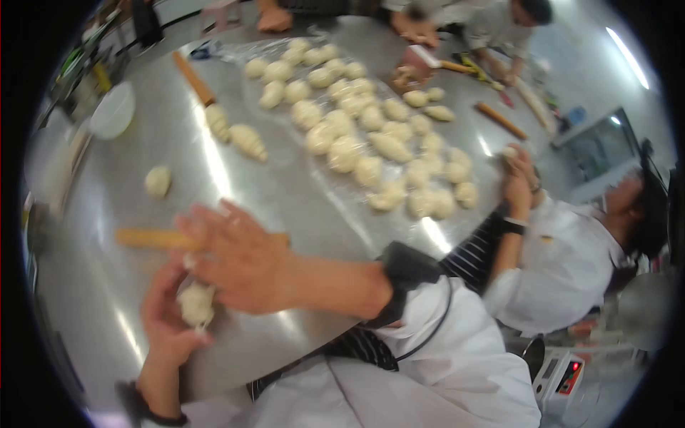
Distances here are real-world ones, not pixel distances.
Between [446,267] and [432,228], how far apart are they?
0.845 feet

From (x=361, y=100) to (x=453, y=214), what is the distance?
27.6 centimetres

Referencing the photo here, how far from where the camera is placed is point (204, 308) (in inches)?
7.32

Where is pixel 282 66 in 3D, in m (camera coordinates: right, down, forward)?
(-0.136, -0.299, 0.341)

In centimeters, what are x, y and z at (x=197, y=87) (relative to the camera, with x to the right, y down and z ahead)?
(-29.1, -24.5, 28.1)

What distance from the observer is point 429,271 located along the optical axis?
0.735ft

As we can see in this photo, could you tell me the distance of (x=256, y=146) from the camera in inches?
11.34

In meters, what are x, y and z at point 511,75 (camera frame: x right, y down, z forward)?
(0.855, -0.754, 0.737)

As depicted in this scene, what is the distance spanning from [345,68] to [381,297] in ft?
1.46

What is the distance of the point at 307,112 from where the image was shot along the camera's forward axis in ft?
1.08

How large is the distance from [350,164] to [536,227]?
0.47 meters

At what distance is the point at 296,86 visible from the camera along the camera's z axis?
344mm

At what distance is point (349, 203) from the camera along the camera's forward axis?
32.5 cm

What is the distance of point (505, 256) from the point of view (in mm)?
422

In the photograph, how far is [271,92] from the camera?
0.32 metres

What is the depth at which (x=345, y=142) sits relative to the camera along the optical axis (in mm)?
330
